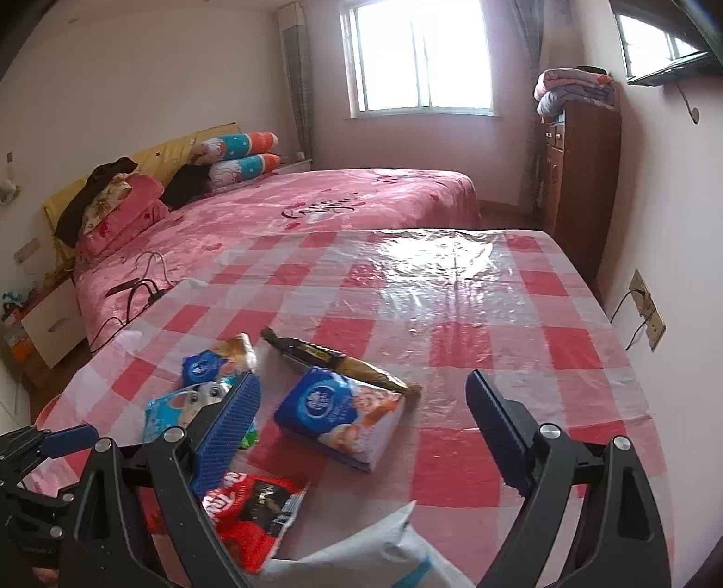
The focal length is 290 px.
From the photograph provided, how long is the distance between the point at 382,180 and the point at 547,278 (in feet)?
3.910

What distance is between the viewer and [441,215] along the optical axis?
104.6 centimetres

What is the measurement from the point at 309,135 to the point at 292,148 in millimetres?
259

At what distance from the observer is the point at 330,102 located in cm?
248.8

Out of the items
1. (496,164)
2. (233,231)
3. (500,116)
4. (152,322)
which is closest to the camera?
(152,322)

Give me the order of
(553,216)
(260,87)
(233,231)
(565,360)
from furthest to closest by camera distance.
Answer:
1. (260,87)
2. (553,216)
3. (233,231)
4. (565,360)

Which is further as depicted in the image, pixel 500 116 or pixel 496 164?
pixel 496 164

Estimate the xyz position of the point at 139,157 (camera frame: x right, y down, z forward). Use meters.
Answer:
(-1.727, -1.064, 1.520)

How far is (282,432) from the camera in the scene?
17.9 centimetres

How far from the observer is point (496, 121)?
1874 mm

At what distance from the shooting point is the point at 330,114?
256.2 centimetres

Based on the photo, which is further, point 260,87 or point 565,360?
point 260,87

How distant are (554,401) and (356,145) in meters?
2.934

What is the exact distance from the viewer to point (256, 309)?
12.75 inches

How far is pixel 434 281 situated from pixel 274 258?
25.8 cm

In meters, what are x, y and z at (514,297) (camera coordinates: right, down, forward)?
(0.169, 0.003, 0.284)

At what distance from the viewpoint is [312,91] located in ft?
8.134

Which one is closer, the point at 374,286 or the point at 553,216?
the point at 374,286

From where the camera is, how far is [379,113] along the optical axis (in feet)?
7.689

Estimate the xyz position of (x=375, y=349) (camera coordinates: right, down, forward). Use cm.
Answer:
(1.2, 4.9, 24.9)

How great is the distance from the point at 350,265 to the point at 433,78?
257.8cm

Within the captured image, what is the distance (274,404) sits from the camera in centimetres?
20.8

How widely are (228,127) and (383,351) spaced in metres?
2.822
